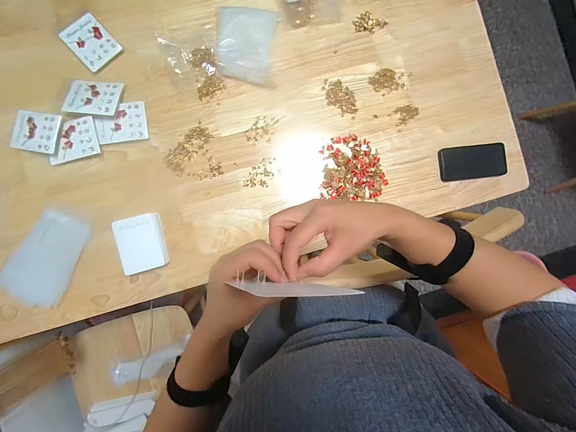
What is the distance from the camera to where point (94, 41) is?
1.811 ft

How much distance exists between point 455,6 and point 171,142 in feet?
2.364

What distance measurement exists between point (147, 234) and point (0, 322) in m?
0.359

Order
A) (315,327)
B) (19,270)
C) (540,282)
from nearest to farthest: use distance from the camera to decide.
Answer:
(540,282) → (315,327) → (19,270)

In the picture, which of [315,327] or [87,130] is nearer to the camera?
[315,327]

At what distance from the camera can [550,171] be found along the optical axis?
4.516ft

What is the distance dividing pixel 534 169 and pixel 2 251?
7.074 ft

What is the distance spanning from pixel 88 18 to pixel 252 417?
2.629 feet

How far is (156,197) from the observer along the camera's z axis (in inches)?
21.32

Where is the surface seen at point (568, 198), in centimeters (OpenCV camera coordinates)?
(149.2, -9.3, 136.0)

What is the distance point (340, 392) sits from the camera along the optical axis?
0.732ft

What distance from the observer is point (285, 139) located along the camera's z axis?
22.26 inches

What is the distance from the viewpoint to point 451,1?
1.940 feet

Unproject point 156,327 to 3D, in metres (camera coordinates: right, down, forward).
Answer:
(-0.430, 0.364, 0.835)

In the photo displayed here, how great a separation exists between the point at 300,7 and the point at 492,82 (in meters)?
0.474

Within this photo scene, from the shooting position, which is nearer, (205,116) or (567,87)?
(205,116)

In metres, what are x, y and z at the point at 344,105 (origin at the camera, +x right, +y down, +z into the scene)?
(0.128, -0.249, 0.575)

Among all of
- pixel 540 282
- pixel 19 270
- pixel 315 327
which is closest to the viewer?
pixel 540 282

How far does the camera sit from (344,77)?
580 mm

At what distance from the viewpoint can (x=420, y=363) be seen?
229mm

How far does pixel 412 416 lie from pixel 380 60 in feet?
2.145

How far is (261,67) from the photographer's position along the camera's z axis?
0.544 meters
